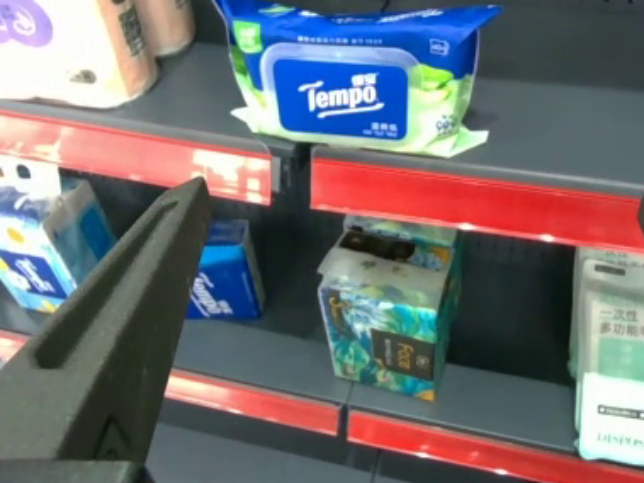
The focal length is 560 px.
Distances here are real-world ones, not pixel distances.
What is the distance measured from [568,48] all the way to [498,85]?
10.4 cm

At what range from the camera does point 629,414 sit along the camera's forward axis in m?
0.613

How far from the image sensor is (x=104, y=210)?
2.960 feet

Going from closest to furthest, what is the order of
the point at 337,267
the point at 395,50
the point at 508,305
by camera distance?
the point at 395,50 → the point at 337,267 → the point at 508,305

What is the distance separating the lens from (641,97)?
17.55 inches

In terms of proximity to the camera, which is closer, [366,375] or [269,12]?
[269,12]

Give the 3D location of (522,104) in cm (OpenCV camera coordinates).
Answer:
(16.7, -11.5, 45.3)

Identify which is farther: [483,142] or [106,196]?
[106,196]

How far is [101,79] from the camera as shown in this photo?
1.553ft

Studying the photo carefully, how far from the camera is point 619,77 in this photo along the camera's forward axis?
473 mm

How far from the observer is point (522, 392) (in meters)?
0.703

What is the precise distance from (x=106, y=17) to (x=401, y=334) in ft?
1.335

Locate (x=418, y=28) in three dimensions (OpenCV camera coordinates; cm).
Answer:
(6.1, -13.7, 35.2)

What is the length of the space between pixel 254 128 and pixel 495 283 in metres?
0.521

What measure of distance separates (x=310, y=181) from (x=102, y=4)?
0.205m

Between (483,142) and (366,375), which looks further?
(366,375)

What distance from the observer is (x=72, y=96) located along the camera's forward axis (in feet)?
1.601

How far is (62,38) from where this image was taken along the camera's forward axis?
17.94 inches

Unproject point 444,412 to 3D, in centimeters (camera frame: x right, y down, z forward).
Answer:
(15.0, 21.1, 69.0)

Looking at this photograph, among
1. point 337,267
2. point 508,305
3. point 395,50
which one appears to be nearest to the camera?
point 395,50

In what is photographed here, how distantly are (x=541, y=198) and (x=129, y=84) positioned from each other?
1.132 ft

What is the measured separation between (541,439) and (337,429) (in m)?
0.251

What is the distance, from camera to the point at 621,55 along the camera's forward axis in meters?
0.500
